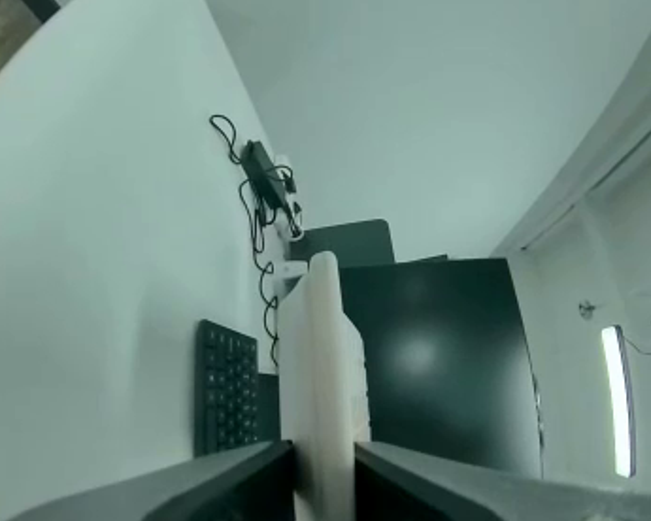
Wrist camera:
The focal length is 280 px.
Judging by eye, the calculator at pixel <321, 382> is 0.09 metres from the camera.
The camera is separated from the spot at pixel <457, 225> by 2.22 metres.
The estimated distance from the spot at pixel <306, 252> to the calculator at pixel <321, 382> is 0.56 metres.
Seen from the camera, the spot at pixel <561, 340> lies at a depth of 2.44 metres.
In this photo, of the spot at pixel <166, 257> and the spot at pixel <429, 240>, the more distant one is the spot at pixel <429, 240>.
